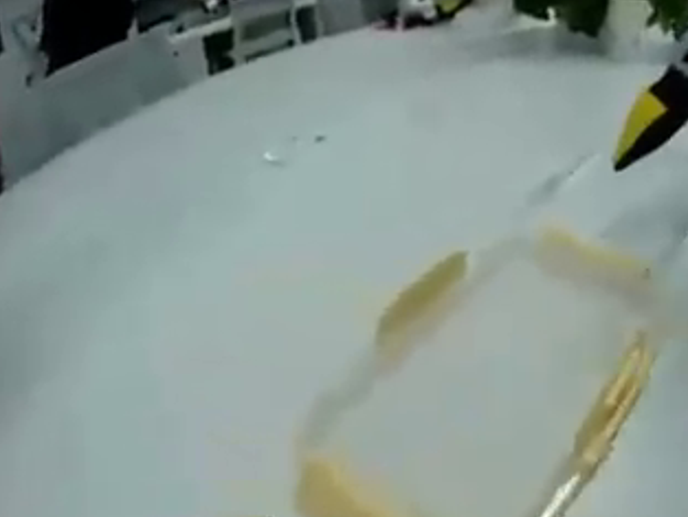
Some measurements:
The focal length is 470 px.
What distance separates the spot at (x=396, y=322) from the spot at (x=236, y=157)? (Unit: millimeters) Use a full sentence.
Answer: The spot at (x=396, y=322) and the spot at (x=236, y=157) are 340mm apart.
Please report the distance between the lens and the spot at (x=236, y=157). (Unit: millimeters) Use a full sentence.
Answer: The camera sees the spot at (x=236, y=157) at a depth of 481mm.
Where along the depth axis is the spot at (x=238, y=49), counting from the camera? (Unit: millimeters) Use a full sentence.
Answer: The spot at (x=238, y=49) sits 2663mm from the camera.
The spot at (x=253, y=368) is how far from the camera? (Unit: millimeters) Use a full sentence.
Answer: The camera is separated from the spot at (x=253, y=368) by 232mm.
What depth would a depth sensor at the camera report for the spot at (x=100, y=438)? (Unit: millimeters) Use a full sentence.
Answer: The estimated depth of the spot at (x=100, y=438) from the camera is 216mm.
